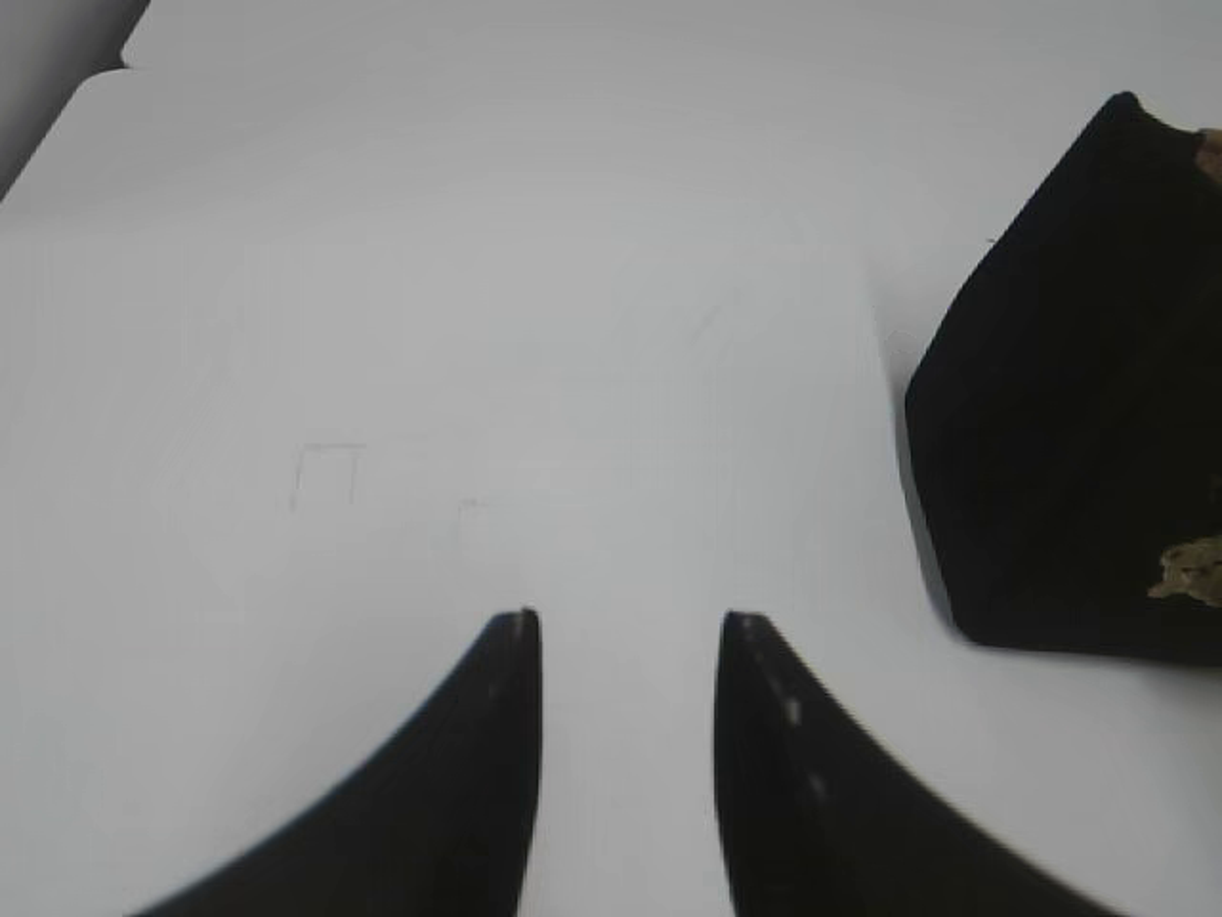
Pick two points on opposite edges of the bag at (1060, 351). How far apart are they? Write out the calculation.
Actual span ≈ 18.1 cm
Edges: (1060, 159), (1060, 654)
Apparent span = 654 − 159 = 495 px
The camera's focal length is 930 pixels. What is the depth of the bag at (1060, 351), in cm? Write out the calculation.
Depth = focal length × actual span ÷ apparent span = 930 × 18.1 ÷ 495 = 34.0 cm
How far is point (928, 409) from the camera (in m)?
0.41
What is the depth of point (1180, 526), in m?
0.31
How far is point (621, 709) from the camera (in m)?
0.33
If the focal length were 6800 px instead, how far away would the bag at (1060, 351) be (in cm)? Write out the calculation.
Depth = focal length × actual span ÷ apparent span = 6800 × 18.1 ÷ 495 = 248.6 cm
